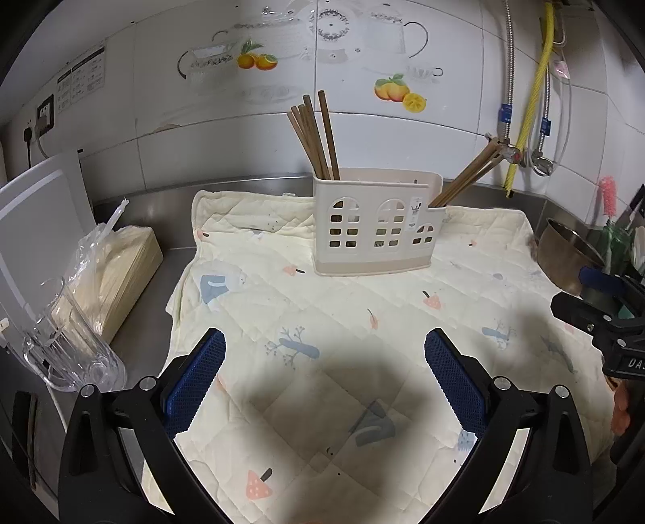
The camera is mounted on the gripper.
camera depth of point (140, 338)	25 cm
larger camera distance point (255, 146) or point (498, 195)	point (498, 195)
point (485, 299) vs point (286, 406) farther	point (485, 299)
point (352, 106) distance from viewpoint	36 cm
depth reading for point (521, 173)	45 cm
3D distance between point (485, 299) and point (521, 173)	39 cm
